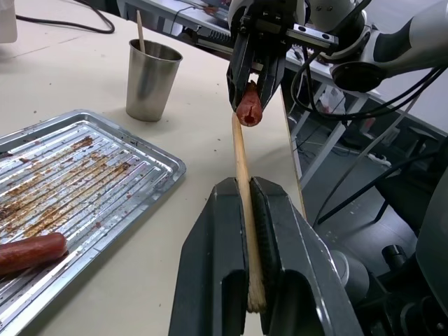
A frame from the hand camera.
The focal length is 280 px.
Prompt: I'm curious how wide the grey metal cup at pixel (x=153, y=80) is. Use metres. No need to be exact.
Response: Something like 0.06 metres.

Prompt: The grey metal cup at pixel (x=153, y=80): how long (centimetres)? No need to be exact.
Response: About 10 centimetres.

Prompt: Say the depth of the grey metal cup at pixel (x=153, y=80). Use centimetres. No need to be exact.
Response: Roughly 33 centimetres from the viewpoint.

